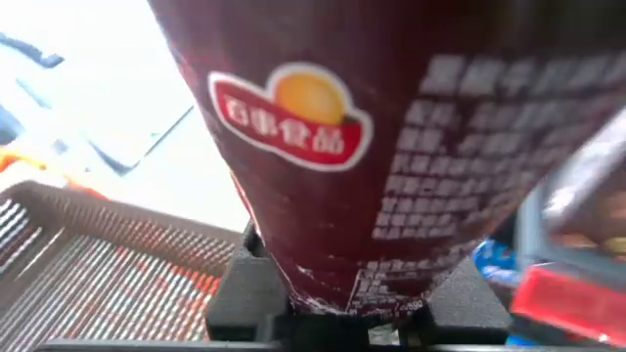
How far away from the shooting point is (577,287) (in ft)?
0.783

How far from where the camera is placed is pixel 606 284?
22.9 cm

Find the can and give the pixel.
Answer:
(390, 146)

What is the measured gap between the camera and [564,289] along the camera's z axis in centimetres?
24.2
